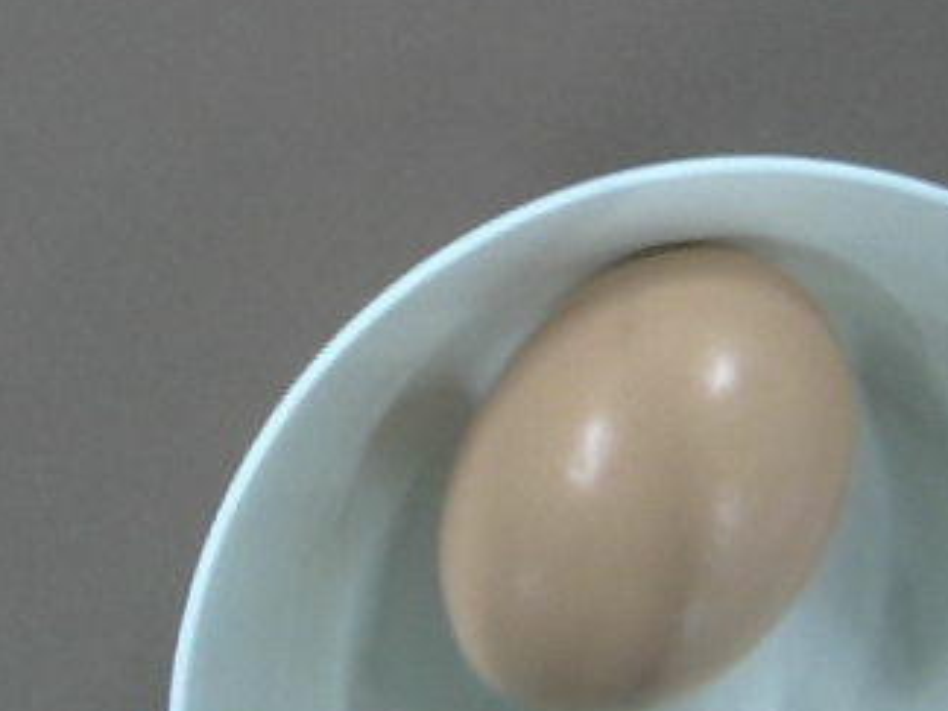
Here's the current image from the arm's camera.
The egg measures 4 cm across.
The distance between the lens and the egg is 15 cm.
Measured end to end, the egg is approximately 6 cm.
